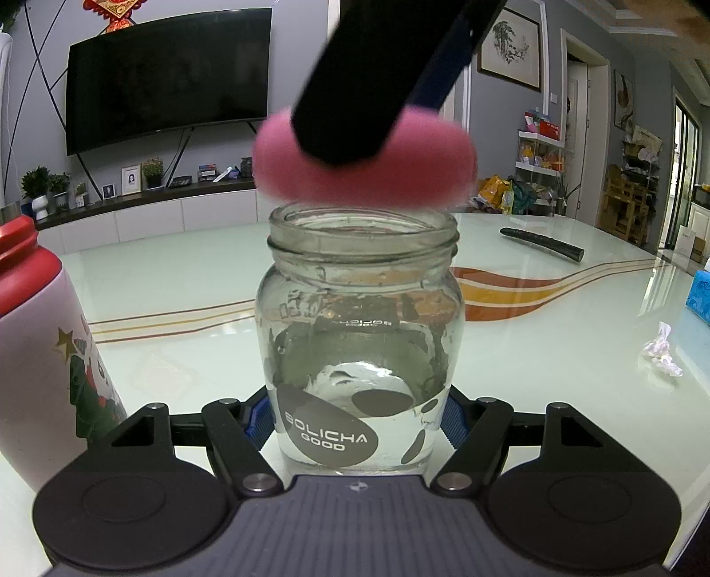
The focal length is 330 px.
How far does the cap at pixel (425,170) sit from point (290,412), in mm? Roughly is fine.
85
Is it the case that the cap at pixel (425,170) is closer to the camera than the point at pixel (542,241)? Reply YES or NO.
YES
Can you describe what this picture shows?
A black gripper is at a clear glass jar on a glossy light-coloured table, with a blurry pink object and a dark bar above the jar, and a living room with a wall-mounted TV in the background.
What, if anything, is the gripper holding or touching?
The gripper appears to be holding the clear glass jar between its fingers.
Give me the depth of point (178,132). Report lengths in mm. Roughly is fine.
1441
